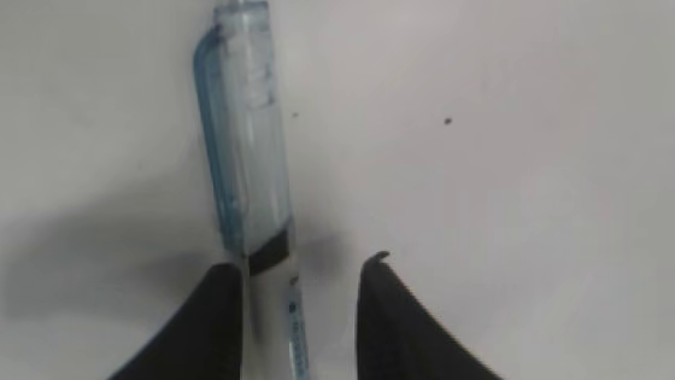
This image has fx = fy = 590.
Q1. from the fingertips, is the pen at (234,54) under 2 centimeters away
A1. nope

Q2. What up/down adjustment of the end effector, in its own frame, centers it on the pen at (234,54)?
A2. up: 5.0 centimeters

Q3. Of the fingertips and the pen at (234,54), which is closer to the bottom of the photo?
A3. the fingertips

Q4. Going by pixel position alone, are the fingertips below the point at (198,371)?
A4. nope

